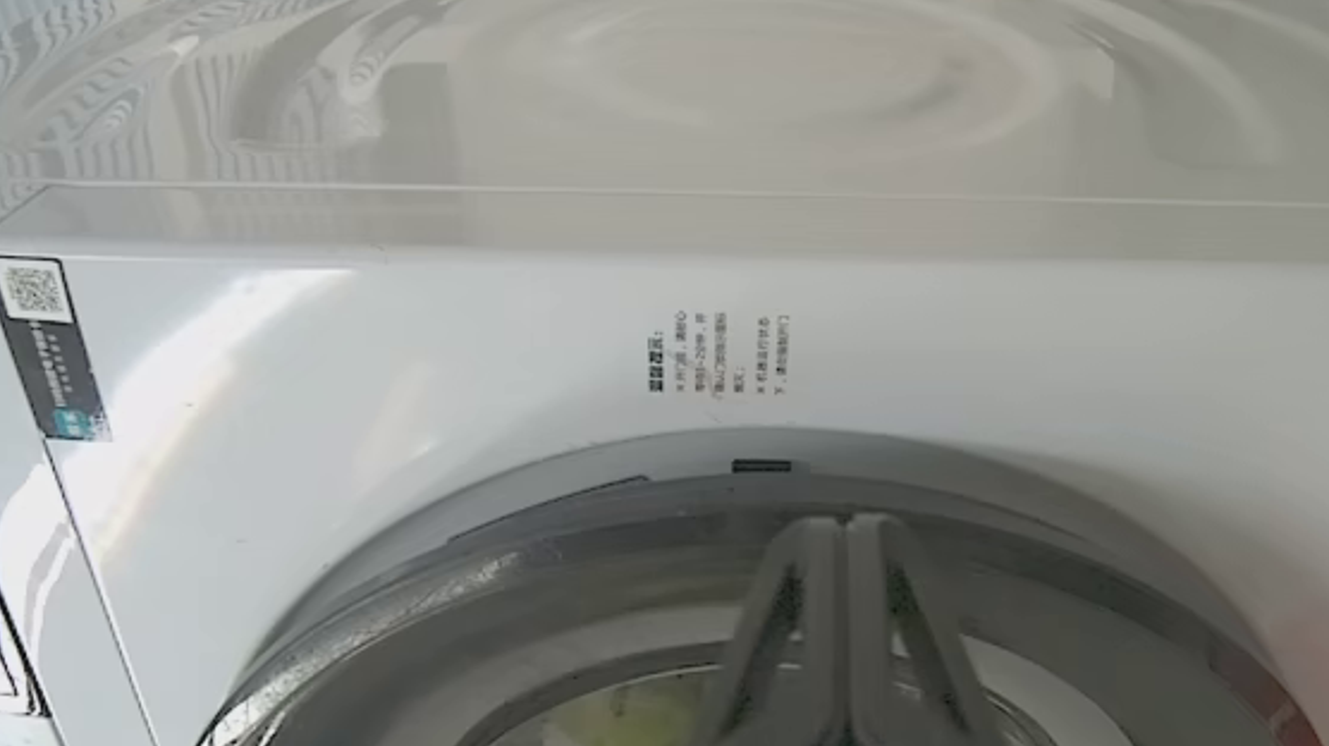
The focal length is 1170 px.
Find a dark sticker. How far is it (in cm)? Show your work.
Pixel: (29, 278)
Opposite edges: (19, 259), (76, 438)
Span in the image = √((76 - 19)² + (438 - 259)²) = 188 px
Actual span ≈ 6.1 cm
Distance = focal length × actual span / span in the image = 1170 × 6.1 / 188 = 38.0 cm
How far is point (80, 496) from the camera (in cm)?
38.6
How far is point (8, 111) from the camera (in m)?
0.432
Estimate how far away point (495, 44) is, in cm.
48.4
